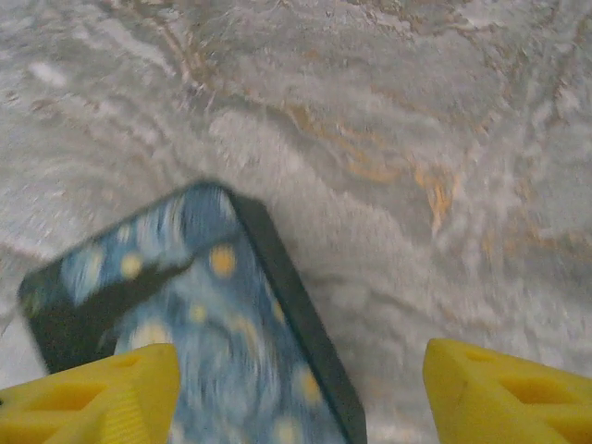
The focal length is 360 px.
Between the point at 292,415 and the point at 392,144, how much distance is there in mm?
166

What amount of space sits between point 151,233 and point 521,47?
241mm

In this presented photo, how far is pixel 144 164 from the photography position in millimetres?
256

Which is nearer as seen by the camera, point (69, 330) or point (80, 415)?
point (80, 415)

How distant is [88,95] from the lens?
10.36 inches

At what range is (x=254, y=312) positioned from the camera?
16.5cm

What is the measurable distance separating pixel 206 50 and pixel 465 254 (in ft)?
0.72

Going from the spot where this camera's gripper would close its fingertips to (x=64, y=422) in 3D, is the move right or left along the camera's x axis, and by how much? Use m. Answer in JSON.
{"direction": "left", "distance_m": 0.039}

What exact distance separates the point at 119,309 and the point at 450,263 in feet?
0.62

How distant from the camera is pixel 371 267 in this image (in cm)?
23.2

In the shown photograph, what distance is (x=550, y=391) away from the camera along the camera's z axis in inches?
2.71

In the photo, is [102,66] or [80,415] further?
[102,66]

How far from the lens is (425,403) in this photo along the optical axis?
0.742 ft

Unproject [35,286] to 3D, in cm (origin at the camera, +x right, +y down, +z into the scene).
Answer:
(-13.4, 3.3, 18.4)

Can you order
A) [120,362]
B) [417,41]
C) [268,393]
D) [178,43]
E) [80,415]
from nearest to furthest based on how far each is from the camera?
1. [80,415]
2. [120,362]
3. [268,393]
4. [417,41]
5. [178,43]

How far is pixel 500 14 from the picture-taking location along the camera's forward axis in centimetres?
22.1

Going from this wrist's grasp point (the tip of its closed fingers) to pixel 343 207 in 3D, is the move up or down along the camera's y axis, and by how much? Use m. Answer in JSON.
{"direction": "up", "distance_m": 0.045}

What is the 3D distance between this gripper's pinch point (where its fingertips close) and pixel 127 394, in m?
0.04

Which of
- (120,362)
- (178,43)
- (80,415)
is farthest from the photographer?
(178,43)

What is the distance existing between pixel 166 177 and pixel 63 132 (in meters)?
0.09

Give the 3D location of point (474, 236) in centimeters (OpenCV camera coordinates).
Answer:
(11.0, 0.9, 22.3)

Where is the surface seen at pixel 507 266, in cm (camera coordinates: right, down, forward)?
(12.9, 2.7, 22.0)

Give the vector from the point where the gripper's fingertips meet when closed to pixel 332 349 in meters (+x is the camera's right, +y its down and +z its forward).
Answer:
(0.021, 0.044, 0.134)

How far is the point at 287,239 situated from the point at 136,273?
98 millimetres

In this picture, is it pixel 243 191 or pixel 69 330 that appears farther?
pixel 243 191

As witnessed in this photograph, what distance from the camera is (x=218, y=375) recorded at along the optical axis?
0.551 ft

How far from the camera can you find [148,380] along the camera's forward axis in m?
0.08
